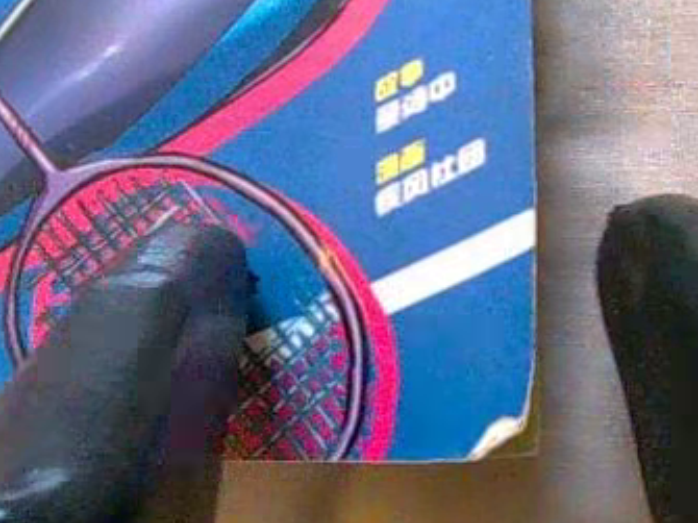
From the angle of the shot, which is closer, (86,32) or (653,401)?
(653,401)

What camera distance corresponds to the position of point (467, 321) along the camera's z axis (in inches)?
3.82

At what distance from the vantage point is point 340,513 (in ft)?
0.371

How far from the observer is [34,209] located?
0.110 metres

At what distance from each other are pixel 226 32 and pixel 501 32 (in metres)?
0.034

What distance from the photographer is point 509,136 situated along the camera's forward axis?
9.9 centimetres

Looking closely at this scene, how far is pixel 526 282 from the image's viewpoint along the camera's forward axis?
9.7cm

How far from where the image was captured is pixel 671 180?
0.352 ft

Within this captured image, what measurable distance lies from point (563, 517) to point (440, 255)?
40 mm

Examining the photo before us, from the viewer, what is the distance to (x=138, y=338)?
7.1 cm

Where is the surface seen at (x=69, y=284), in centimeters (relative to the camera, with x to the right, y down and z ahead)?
(-3.5, 0.3, 10.8)

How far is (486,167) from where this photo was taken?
3.89 inches

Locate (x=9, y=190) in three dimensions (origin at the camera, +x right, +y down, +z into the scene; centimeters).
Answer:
(-4.4, -0.9, 11.1)

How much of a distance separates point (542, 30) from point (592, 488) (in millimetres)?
60

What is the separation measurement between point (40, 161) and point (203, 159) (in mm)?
22

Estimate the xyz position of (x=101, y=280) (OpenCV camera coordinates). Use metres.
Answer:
(-0.026, 0.002, 0.090)

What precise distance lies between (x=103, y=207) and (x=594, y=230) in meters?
0.063

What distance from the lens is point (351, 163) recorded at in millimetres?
102
